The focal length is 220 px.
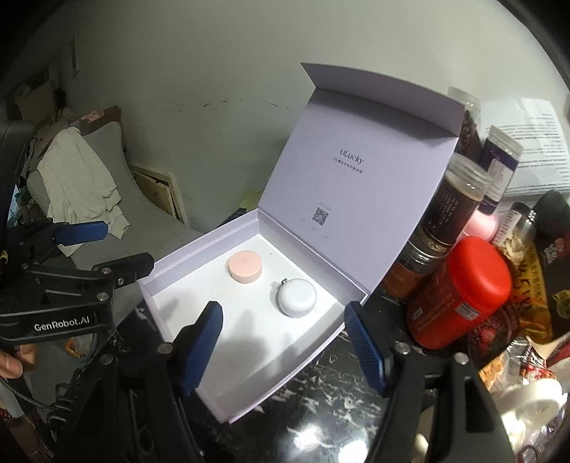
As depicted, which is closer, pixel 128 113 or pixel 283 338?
pixel 283 338

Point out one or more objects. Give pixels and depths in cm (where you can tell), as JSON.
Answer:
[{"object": "round white case", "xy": [296, 297], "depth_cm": 27.5}, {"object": "pale lilac gift box", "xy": [167, 281], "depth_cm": 30.4}, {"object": "round pink case", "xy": [245, 266], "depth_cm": 32.1}, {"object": "white cup", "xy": [534, 402]}, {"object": "red canister", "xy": [463, 292], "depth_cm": 17.6}]

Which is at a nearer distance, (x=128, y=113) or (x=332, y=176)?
(x=332, y=176)

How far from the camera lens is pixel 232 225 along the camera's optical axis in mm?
343

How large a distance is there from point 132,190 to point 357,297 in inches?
35.14

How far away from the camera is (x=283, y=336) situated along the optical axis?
0.892 feet

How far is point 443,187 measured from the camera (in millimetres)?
197

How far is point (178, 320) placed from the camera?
27.7 cm

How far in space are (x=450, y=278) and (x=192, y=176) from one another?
29.95 inches

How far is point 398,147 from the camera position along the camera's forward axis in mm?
218

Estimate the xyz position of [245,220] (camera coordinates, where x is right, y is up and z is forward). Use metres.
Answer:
(-0.062, 0.043, 0.357)

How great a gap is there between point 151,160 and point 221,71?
0.57 metres

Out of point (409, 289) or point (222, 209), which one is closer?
point (409, 289)

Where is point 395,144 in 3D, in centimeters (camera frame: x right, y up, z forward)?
(13.6, 12.4, 21.9)

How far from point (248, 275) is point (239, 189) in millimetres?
368

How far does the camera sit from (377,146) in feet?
0.77

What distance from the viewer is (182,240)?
0.77 meters

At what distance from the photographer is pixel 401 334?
0.27 metres
